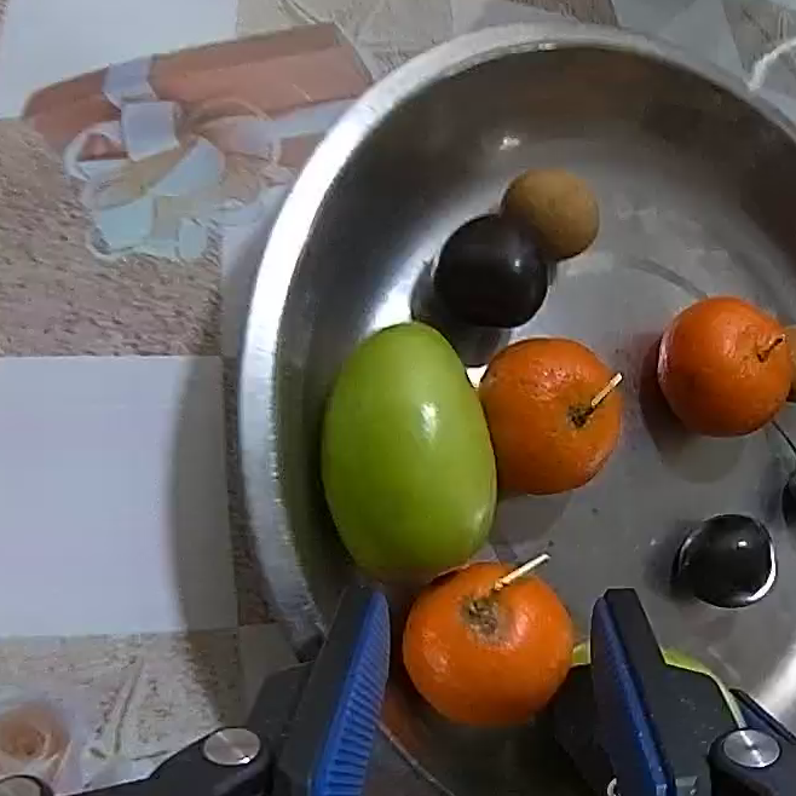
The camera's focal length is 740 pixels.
The real-world length of the green fruit seen at (405, 440) comes to approximately 51 mm.
The distance from the camera to the green fruit seen at (405, 440) is 146 mm.
Relative to the camera, the orange seen at (553, 436) sits at a depth of 166 mm.
The green fruit seen at (405, 440) is approximately 35 mm in width.
